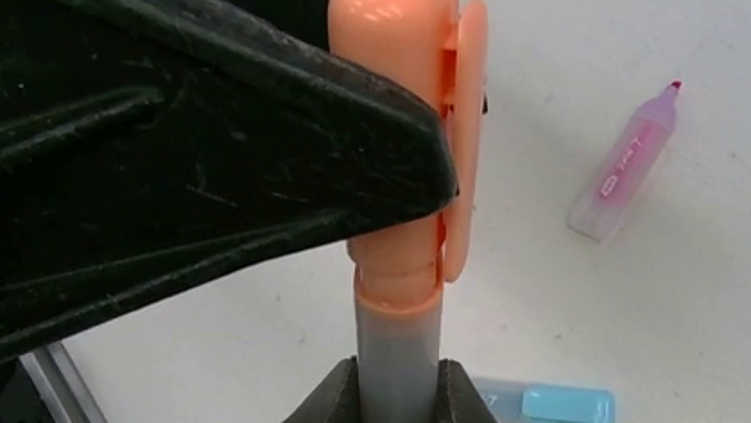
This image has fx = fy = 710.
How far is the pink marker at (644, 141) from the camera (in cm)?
42.1
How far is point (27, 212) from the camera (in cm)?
9.2
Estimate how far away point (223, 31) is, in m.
0.077
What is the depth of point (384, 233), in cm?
10.3
